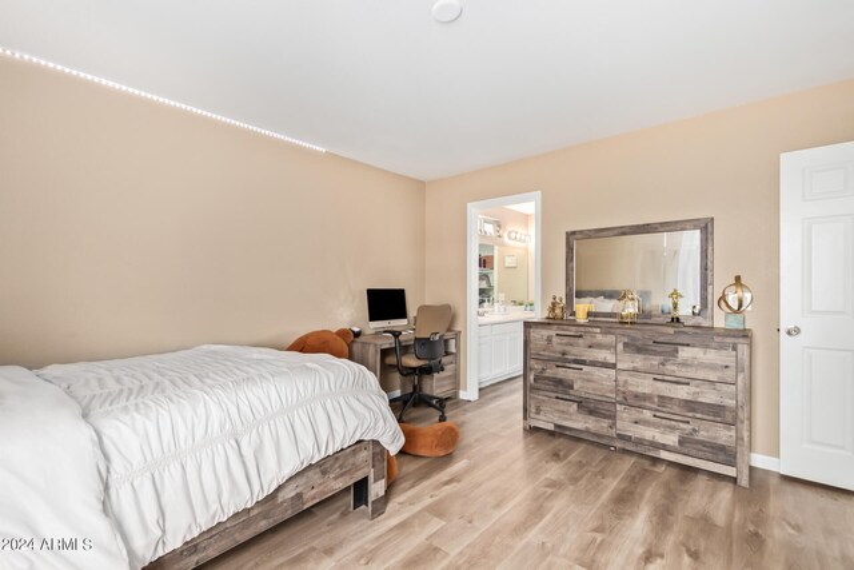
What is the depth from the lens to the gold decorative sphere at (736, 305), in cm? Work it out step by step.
Opposite edges: (740, 275), (725, 327)
Actual size parallel to the image plane ≈ 38.6 cm
Size in the image = √((740 − 725)² + (327 − 275)²) = 54 px
Focal length ≈ 390 px
Depth = focal length × actual size ÷ size in the image = 390 × 38.6 ÷ 54 = 278.8 cm
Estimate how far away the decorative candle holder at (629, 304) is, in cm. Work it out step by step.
Opposite edges: (628, 289), (628, 323)
Actual size parallel to the image plane ≈ 28.2 cm
Size in the image = 323 − 289 = 34 px
Depth = focal length × actual size ÷ size in the image = 390 × 28.2 ÷ 34 = 323.5 cm
